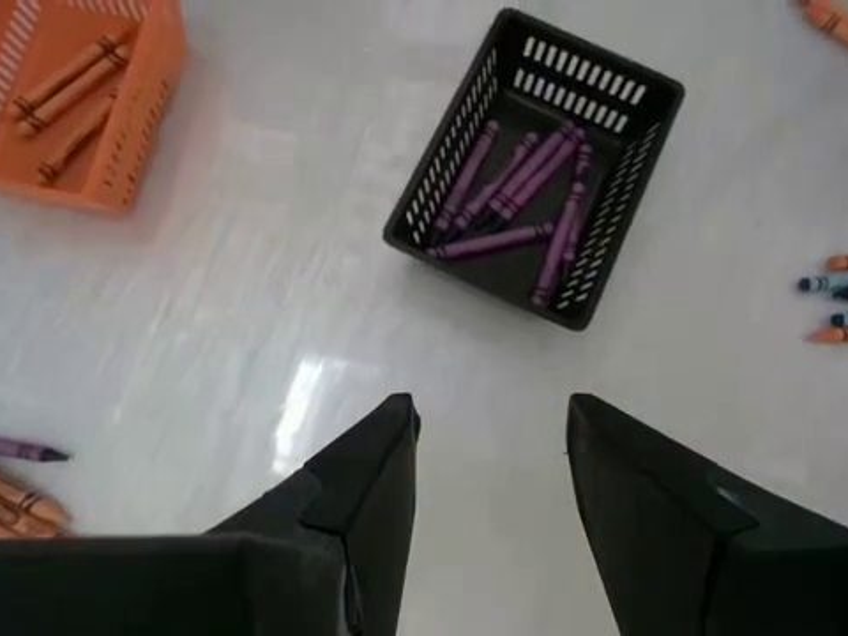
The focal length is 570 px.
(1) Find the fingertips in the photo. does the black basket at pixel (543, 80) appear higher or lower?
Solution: higher
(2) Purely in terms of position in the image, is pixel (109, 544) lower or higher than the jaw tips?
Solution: lower
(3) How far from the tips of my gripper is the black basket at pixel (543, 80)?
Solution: about 29.0 centimetres
